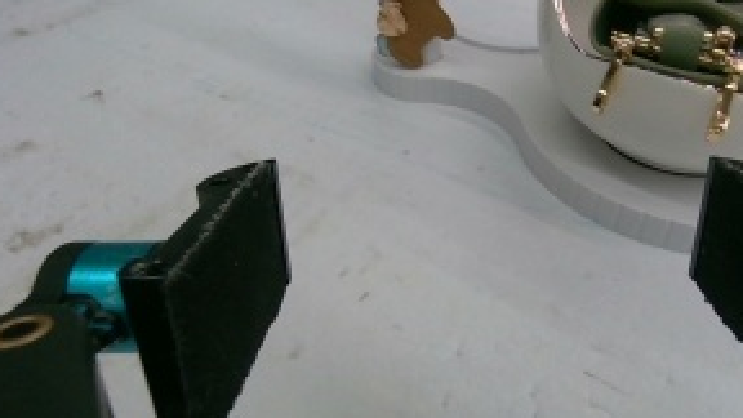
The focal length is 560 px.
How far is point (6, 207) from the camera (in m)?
0.25
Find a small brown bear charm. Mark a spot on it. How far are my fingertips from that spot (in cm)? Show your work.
Where the fingertips would meet: at (489, 256), depth ≈ 11.2 cm
Small brown bear charm: at (424, 24), depth ≈ 28.8 cm
Ahead = object depth − fingertip depth = 28.8 − 11.2 = 17.6 cm
Right of the fingertips ≈ -2.0 cm
Down from the fingertips ≈ -10.9 cm
Distance = √(ahead² + right² + down²) = √(17.6² + (-2.0)² + (-10.9)²) = 20.8 cm
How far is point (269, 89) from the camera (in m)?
0.31
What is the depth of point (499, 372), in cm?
18.2
